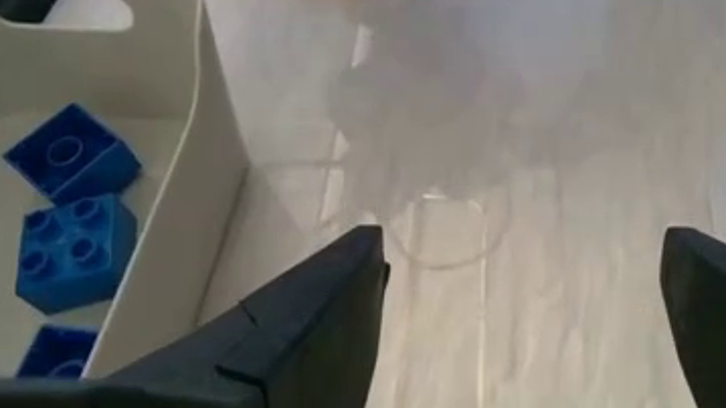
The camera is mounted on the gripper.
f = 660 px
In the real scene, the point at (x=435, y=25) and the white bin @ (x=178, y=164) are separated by 152 millimeters, point to point.
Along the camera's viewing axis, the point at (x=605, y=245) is 234 millimeters out.
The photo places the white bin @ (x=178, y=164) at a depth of 207 millimeters.
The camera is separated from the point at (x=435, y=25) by 306 millimeters.
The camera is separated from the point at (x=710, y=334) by 85 millimeters.
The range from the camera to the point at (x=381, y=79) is 291 millimeters.
